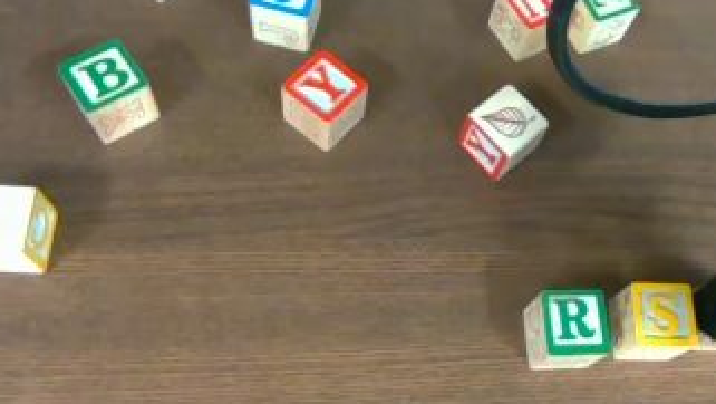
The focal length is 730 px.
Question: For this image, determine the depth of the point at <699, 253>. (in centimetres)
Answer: ~36.1 cm.

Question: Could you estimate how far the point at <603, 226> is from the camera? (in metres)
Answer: ~0.364 m.

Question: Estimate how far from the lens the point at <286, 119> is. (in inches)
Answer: ~14.8 in.

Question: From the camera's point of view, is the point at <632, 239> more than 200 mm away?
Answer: Yes.

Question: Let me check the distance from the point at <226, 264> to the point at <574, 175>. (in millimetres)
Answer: ~183 mm.

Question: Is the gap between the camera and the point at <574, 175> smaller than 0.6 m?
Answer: Yes.

